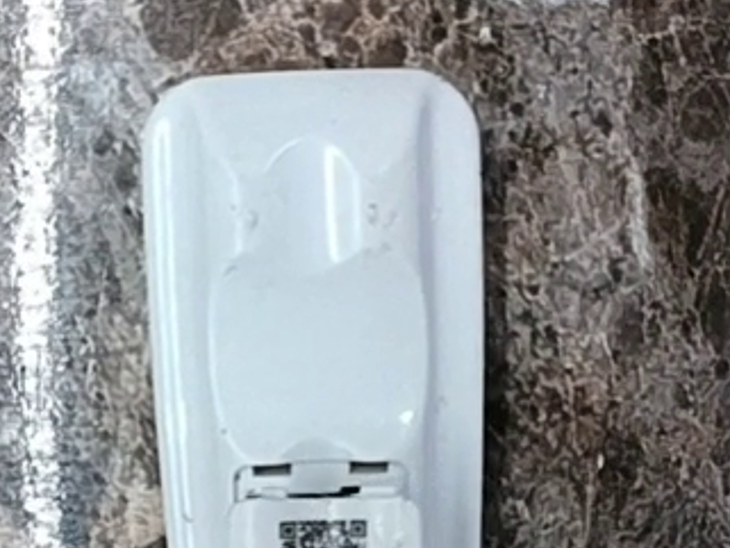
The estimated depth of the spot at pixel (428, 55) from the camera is 0.12 metres.
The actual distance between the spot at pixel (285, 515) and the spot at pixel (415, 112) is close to 0.06 metres.
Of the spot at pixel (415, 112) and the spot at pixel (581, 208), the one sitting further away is the spot at pixel (581, 208).
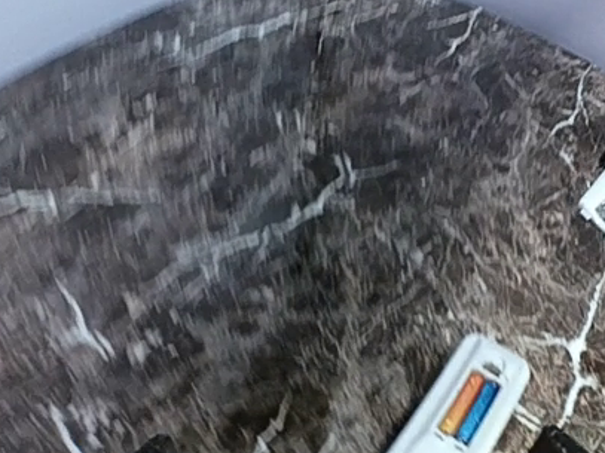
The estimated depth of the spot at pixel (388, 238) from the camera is 0.37 metres.
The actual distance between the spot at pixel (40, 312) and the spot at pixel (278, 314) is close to 0.16 metres.
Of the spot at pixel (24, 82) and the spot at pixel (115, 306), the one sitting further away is the spot at pixel (24, 82).
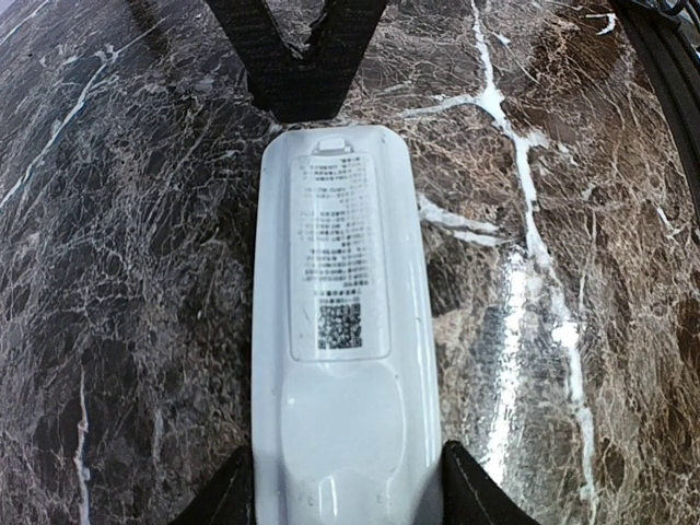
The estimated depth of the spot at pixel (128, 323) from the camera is 0.12 metres.
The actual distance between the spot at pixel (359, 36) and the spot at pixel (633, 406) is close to 0.14 metres.
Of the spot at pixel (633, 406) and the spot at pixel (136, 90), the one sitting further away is the spot at pixel (136, 90).
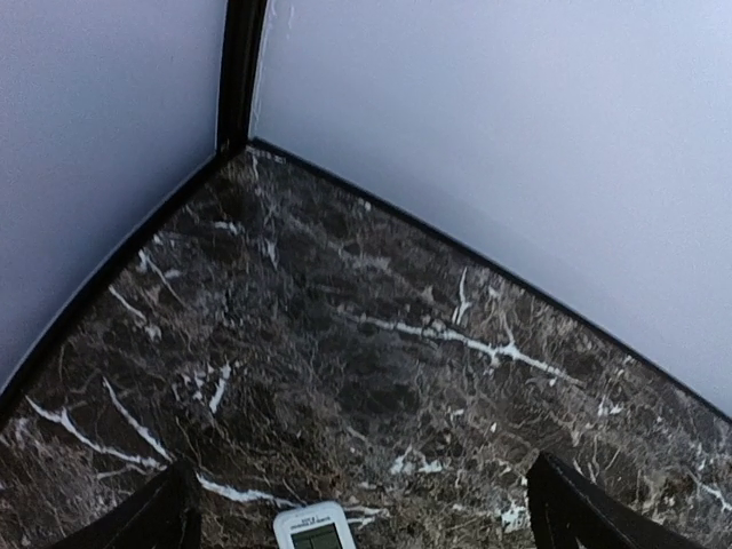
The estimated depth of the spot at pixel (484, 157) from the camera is 0.37 metres.
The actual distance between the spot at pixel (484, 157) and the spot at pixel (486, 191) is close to 0.04 metres.
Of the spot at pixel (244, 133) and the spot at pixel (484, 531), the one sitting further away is the spot at pixel (244, 133).
